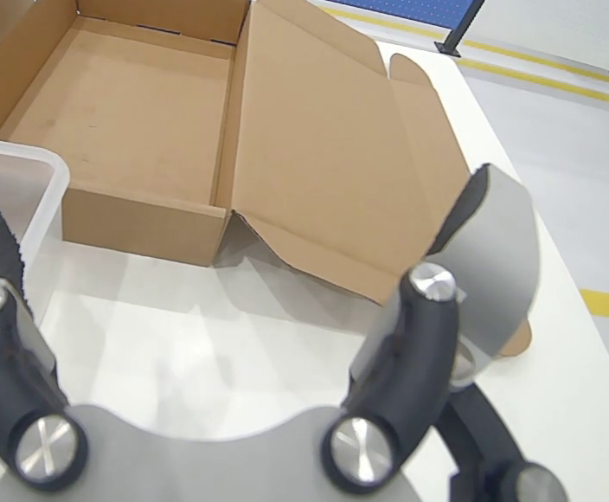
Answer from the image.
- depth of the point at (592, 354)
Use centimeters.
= 39.0
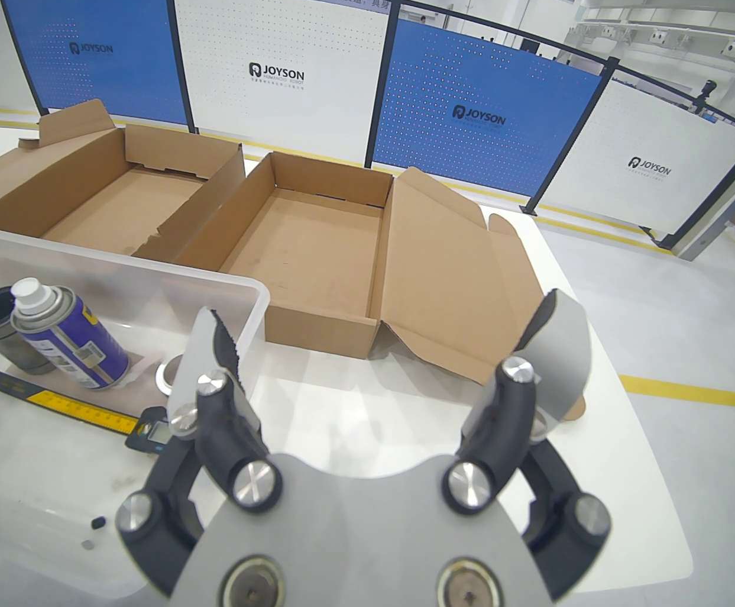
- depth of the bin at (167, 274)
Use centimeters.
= 23.0
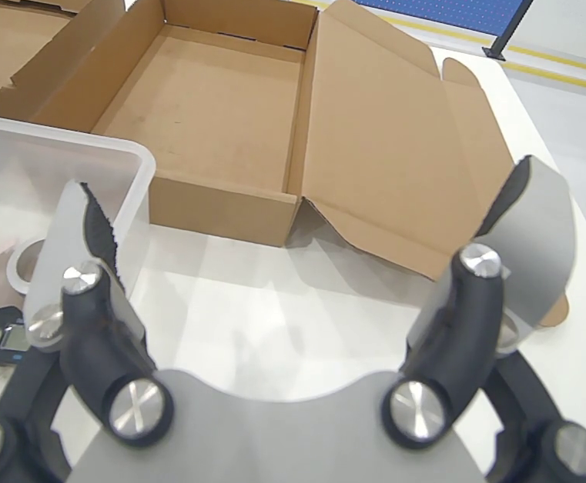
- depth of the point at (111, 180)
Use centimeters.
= 24.5
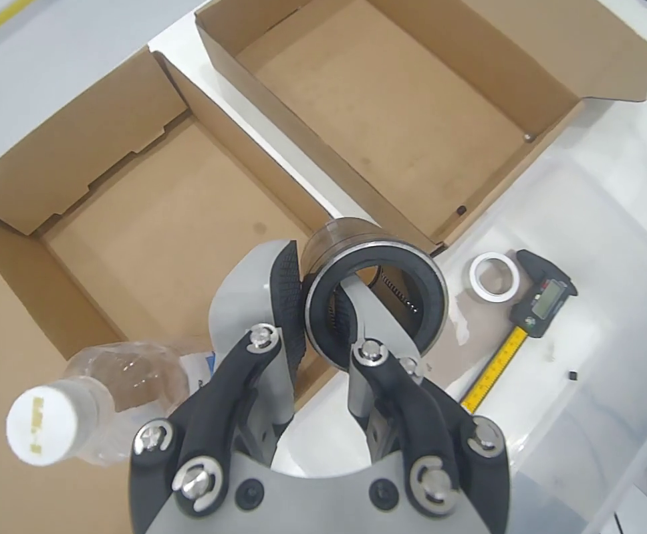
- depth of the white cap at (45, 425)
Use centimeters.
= 11.0
